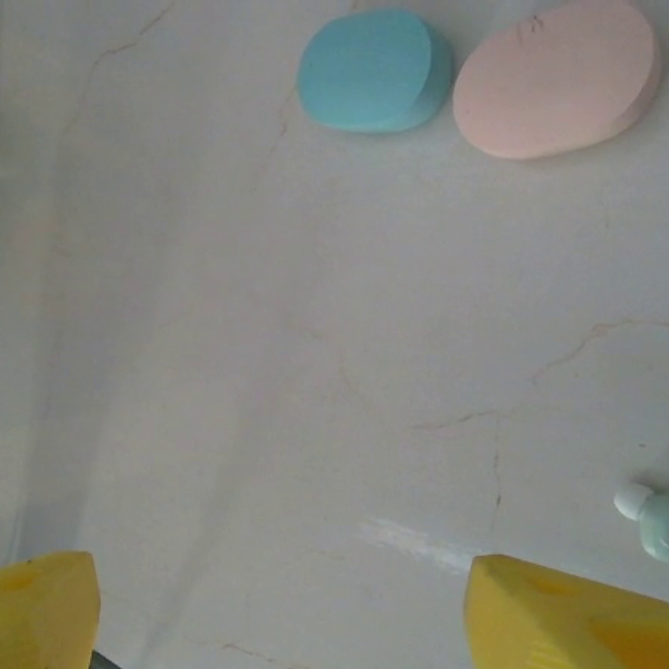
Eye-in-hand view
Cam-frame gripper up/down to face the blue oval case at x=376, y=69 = up
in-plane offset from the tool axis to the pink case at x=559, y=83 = right: 84 mm, up: 69 mm
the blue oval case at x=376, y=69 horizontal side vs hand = right
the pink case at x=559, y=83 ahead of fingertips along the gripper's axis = 131 mm
